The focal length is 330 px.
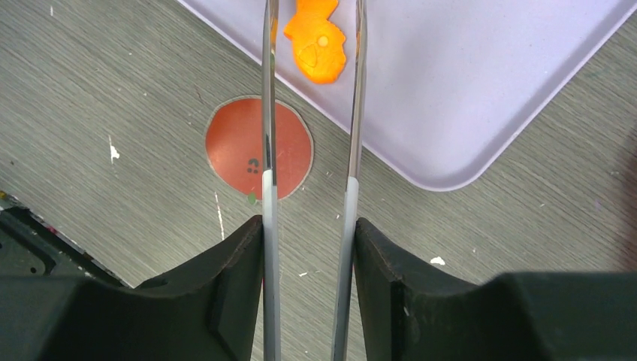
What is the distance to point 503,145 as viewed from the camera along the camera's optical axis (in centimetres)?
21.2

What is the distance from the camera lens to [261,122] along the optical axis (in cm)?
24.8

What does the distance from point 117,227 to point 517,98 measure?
0.33 m

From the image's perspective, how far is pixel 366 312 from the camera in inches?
4.19

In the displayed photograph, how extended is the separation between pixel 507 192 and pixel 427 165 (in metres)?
0.06

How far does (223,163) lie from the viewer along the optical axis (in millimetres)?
260

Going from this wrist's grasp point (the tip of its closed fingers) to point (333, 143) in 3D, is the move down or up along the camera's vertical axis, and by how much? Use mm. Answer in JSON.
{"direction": "up", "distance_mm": 49}

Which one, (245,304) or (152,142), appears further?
(152,142)

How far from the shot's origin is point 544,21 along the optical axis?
0.670ft

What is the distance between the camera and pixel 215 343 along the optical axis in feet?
0.23

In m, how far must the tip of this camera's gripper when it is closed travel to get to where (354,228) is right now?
0.02

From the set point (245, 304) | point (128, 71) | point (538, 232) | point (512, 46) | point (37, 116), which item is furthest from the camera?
point (37, 116)

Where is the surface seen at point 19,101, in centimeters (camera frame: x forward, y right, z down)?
(28.1, -25.7, -7.2)

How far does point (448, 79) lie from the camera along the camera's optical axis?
22.0cm

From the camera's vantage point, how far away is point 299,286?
10.59 inches

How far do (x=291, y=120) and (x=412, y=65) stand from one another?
0.309ft

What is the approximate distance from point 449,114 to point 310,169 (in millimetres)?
106

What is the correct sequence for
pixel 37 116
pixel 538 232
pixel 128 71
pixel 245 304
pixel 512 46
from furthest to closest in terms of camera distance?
pixel 37 116
pixel 128 71
pixel 538 232
pixel 512 46
pixel 245 304

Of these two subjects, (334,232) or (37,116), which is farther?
(37,116)

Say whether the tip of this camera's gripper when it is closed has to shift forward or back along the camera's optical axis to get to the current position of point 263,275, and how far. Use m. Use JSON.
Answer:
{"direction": "back", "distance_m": 0.020}

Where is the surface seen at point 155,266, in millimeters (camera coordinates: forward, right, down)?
(289, -143, 73)

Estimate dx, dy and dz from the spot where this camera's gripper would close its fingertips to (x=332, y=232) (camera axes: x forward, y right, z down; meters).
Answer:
(0.107, 0.017, 0.020)

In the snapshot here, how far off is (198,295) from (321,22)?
0.20 meters

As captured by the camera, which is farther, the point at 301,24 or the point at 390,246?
the point at 301,24

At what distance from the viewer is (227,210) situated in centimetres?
26.7

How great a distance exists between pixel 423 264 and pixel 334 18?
19.2cm

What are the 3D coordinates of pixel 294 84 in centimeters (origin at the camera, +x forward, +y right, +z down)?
(23.7, -1.5, -7.3)
